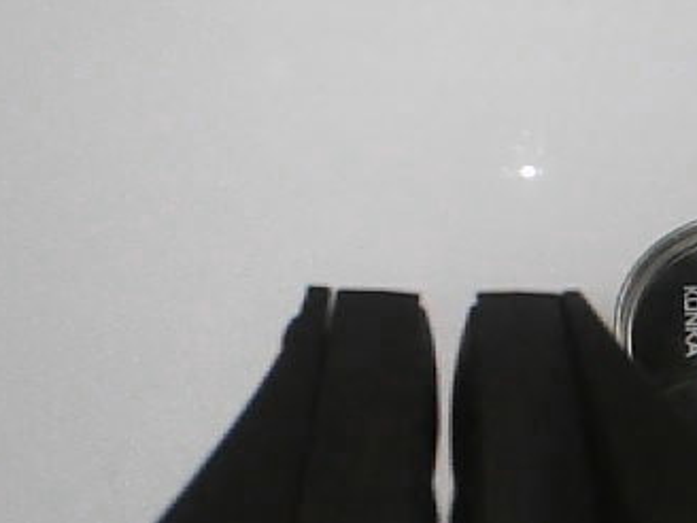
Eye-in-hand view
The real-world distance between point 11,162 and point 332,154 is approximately 6.8in.
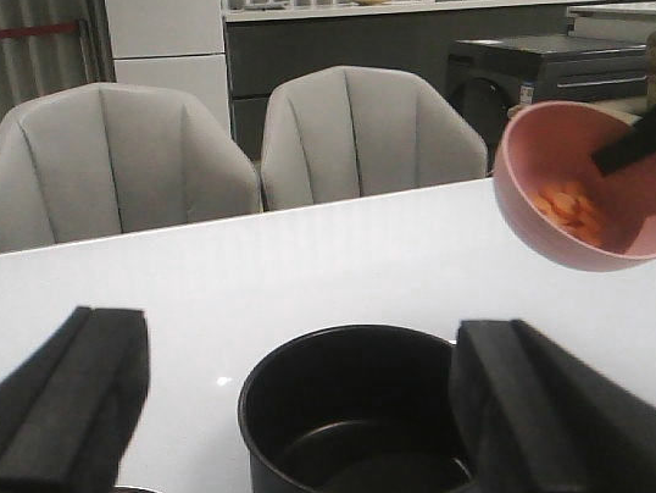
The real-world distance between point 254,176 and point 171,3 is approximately 65.6in.
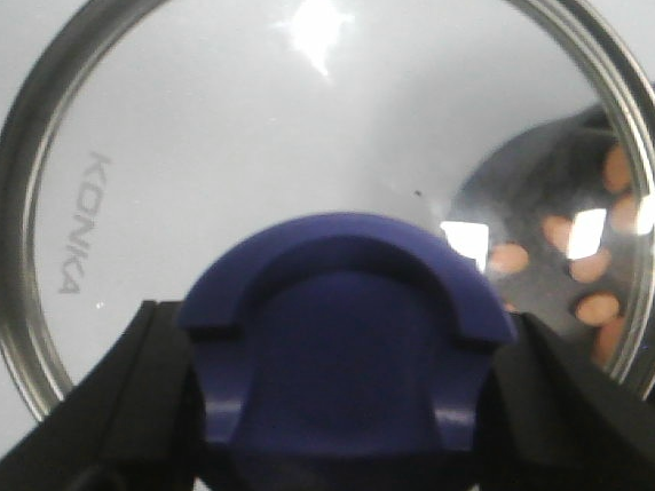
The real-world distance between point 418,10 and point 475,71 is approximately 1.7in.
